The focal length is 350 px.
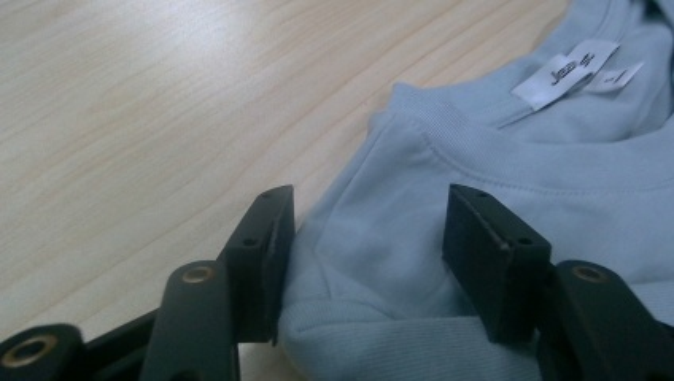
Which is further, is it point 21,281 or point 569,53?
point 569,53

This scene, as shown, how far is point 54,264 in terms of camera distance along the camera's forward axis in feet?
0.35

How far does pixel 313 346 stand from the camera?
76 mm

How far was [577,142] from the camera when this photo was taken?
0.11 metres

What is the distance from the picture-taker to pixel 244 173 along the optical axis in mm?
123

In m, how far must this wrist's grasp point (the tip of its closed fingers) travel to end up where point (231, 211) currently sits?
0.04

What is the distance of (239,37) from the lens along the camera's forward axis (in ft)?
0.50

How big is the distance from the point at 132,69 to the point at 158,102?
2.2cm

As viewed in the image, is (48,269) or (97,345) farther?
(48,269)

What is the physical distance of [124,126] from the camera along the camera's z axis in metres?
0.13

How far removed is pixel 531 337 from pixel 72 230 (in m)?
0.13

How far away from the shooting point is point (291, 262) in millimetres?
90

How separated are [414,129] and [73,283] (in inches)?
4.53

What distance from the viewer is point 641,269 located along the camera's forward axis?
95 mm

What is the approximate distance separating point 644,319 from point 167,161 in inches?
5.26

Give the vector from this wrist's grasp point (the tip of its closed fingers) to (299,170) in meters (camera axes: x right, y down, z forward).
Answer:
(-0.023, -0.015, 0.011)

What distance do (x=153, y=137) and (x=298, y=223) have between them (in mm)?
71

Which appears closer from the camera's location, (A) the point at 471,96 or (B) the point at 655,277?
(B) the point at 655,277

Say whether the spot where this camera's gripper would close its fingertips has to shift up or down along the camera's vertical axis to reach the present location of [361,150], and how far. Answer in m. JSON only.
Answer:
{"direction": "up", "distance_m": 0.020}

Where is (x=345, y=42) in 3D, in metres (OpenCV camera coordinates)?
(0.004, -0.066, 0.153)

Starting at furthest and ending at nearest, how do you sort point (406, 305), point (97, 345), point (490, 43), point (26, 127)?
1. point (490, 43)
2. point (26, 127)
3. point (406, 305)
4. point (97, 345)

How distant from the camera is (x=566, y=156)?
0.352 feet

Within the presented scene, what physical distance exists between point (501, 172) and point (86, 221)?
0.14 m

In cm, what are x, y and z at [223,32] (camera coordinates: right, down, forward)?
(-5.1, -7.1, 15.3)

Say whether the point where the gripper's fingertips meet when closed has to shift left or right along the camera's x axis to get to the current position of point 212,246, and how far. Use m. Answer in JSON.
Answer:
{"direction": "left", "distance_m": 0.050}

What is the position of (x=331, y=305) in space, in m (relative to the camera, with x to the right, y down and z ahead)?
(-0.001, 0.027, 0.082)

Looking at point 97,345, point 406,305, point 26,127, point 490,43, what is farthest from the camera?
point 490,43
